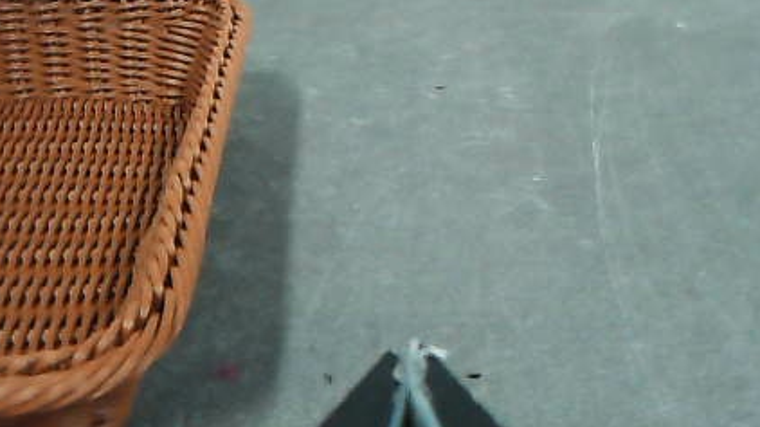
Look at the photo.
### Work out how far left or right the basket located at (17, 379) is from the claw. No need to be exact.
10 cm left.

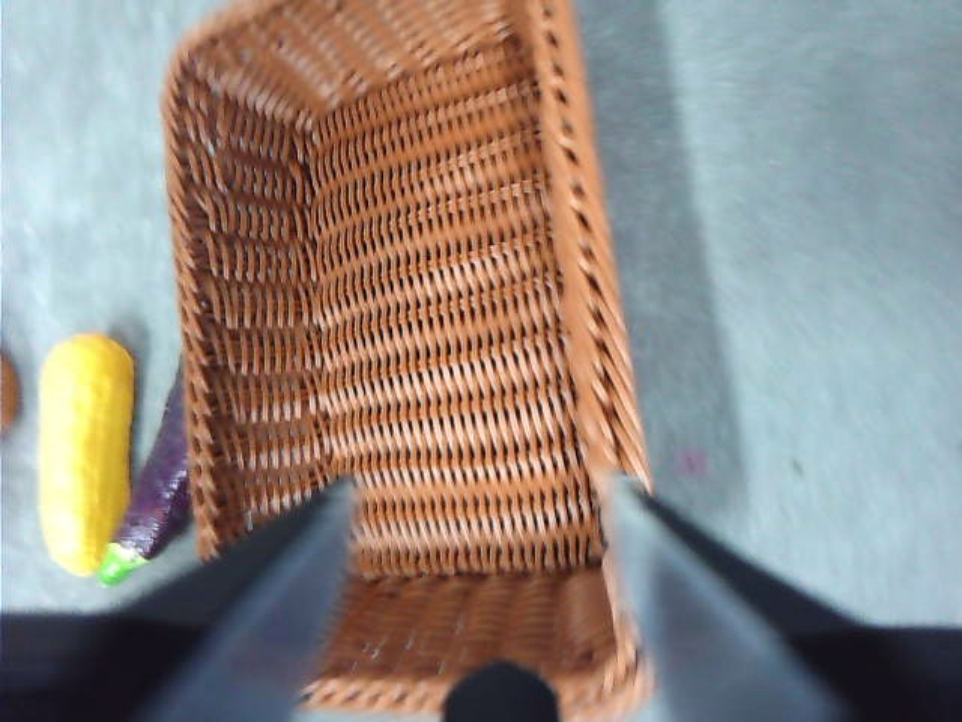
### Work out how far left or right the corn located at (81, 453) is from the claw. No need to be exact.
22 cm left.

